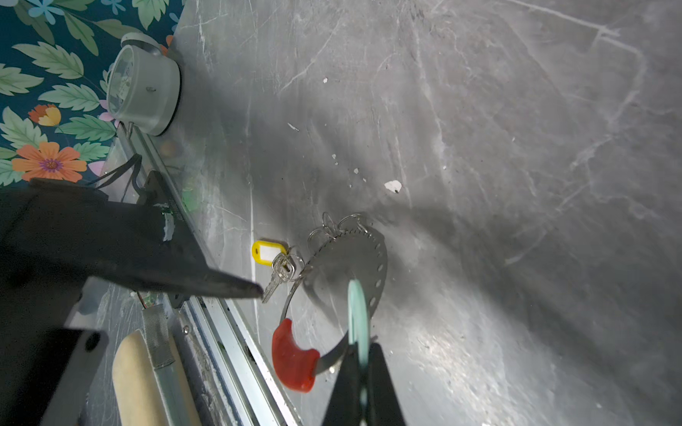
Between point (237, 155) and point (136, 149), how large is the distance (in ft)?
0.96

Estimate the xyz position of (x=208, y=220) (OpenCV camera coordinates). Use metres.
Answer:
(-0.158, 0.008, 0.328)

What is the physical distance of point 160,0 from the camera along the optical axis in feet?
1.57

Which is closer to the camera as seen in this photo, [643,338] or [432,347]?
[643,338]

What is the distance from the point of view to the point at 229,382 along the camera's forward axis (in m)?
0.27

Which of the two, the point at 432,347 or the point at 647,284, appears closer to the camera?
the point at 647,284

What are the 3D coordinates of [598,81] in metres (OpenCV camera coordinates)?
(0.135, -0.065, 0.124)

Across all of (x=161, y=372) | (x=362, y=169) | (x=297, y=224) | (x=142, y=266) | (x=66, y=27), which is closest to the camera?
(x=142, y=266)

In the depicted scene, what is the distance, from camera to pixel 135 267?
101mm

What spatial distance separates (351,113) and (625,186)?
6.98 inches

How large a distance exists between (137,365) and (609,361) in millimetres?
387

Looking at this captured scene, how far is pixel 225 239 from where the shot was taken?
0.30m

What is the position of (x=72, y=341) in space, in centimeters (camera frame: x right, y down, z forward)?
(-11.4, 5.1, 12.2)

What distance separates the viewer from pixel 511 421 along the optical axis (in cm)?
13.5

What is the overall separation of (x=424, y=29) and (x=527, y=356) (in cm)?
21.0

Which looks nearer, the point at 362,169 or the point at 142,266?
the point at 142,266

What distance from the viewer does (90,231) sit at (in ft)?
0.33

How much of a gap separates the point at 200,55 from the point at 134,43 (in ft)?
0.36

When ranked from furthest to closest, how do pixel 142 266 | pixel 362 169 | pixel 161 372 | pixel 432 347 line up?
1. pixel 161 372
2. pixel 362 169
3. pixel 432 347
4. pixel 142 266

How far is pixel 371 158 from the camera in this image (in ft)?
0.66

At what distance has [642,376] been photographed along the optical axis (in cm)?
10.7

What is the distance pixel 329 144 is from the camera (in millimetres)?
227

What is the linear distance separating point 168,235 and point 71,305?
0.751 ft
